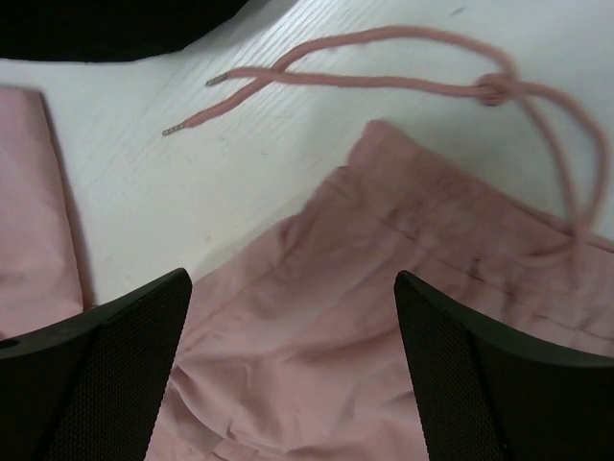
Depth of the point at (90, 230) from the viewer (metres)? approximately 0.285 metres
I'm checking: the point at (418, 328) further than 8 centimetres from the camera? yes
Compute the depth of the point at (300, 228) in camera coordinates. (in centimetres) approximately 24.5 centimetres
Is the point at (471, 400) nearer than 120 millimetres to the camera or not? yes
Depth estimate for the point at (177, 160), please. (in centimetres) approximately 24.4 centimetres
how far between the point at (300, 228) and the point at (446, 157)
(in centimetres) approximately 9.8 centimetres
